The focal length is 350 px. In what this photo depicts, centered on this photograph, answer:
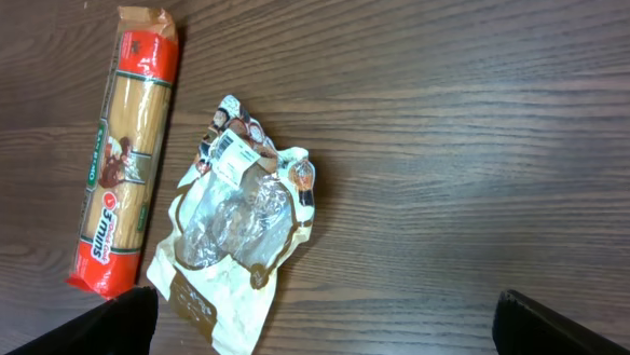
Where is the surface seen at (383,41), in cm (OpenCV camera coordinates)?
(5.6, -11.1, 28.7)

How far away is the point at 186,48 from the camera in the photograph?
0.372 meters

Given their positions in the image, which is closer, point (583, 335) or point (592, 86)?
point (583, 335)

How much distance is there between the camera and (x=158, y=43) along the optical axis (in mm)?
349

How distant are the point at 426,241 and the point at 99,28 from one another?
0.446 meters

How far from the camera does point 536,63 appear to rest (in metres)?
0.242

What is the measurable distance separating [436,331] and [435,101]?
0.178 metres

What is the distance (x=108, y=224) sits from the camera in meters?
0.370

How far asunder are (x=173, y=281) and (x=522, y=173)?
0.334 m

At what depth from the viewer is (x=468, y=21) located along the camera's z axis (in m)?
0.260

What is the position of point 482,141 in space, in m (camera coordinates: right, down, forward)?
(0.124, -0.026, 0.255)

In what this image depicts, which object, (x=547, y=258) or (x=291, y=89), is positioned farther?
(x=291, y=89)

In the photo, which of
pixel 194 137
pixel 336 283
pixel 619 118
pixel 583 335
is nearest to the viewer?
pixel 583 335

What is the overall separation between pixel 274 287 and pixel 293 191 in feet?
0.305

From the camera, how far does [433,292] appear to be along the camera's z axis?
0.268m

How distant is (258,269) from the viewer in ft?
0.988

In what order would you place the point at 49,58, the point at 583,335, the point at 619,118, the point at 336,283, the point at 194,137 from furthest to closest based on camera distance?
1. the point at 49,58
2. the point at 194,137
3. the point at 336,283
4. the point at 619,118
5. the point at 583,335

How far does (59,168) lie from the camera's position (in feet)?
1.497

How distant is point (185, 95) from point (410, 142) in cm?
24.1

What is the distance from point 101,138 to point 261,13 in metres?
0.216

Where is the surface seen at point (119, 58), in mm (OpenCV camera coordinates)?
(-203, -123, 366)

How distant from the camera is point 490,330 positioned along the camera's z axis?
251 millimetres

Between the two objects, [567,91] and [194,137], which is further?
[194,137]
